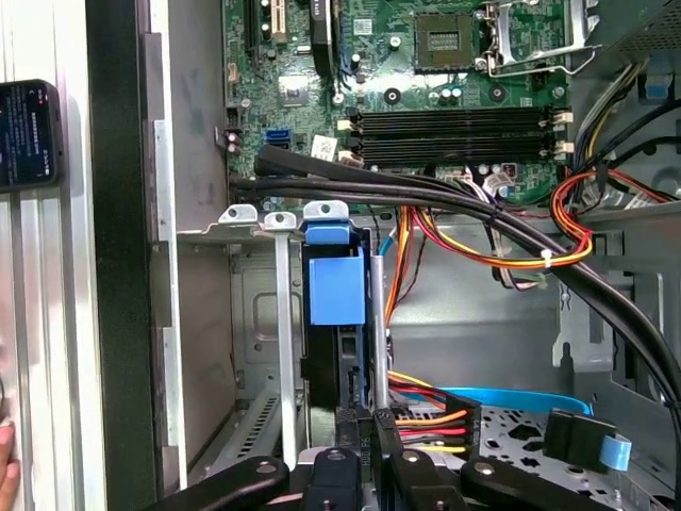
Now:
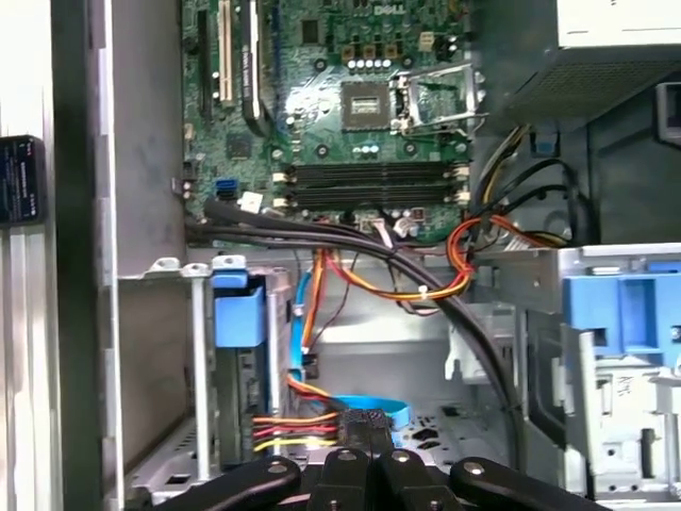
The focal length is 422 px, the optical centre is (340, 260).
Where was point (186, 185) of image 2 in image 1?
[231, 137]
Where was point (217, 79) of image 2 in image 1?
[267, 7]
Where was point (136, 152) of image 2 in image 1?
[180, 85]
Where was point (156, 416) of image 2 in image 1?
[208, 413]
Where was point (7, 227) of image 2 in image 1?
[17, 190]
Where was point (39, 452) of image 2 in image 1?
[60, 453]
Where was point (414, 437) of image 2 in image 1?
[511, 435]
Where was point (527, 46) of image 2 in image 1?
out of view
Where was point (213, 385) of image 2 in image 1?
[303, 376]
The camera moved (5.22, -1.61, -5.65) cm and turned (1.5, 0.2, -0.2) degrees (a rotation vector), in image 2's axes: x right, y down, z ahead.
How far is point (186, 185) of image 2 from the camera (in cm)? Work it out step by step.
In image 1: (231, 137)
Lens distortion: small
Without the rotation = (231, 137) rotated by (-1.5, -0.2, 0.2) degrees = (231, 148)
Disparity in x = 231 - 186 = 45 px
Pixels from centre = 231 - 340 = -109 px
Depth = (focal length * move right - pixels from centre * move ahead) / disparity = (422 * 5.22 - (-109) * (-5.65)) / 45 = (2202.84 - 615.85) / 45 = 1586.99 / 45 = 35.3 cm
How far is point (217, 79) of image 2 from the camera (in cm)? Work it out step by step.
In image 1: (267, 7)
Lens distortion: small
Without the rotation = (267, 7) rotated by (-1.5, -0.2, 0.2) degrees = (267, 21)
Disparity in y = 21 - 79 = -58 px
Pixels from centre = 21 - 260 = -239 px
Depth = (focal length * move down - pixels from centre * move ahead) / disparity = (422 * (-1.61) - (-239) * (-5.65)) / (-58) = (-679.42 - 1350.35) / (-58) = -2029.77 / (-58) = 35.0 cm
